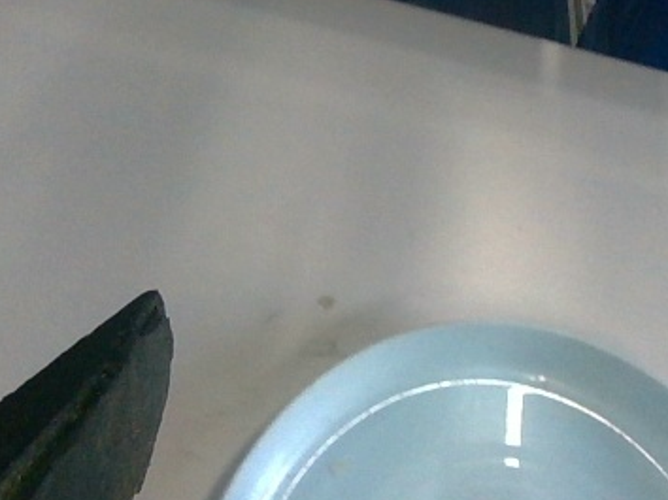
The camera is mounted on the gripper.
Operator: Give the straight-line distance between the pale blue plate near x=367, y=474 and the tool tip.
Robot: I'd put it at 6.1 in.
